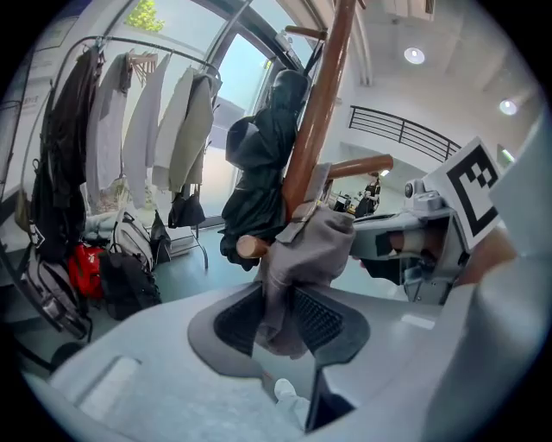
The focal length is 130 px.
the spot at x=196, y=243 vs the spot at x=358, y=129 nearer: spot at x=196, y=243
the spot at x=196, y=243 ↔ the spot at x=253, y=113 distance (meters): 1.63
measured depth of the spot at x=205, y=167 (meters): 1.26
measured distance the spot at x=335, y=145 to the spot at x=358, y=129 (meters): 1.09
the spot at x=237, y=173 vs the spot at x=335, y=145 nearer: spot at x=237, y=173
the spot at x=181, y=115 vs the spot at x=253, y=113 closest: spot at x=181, y=115
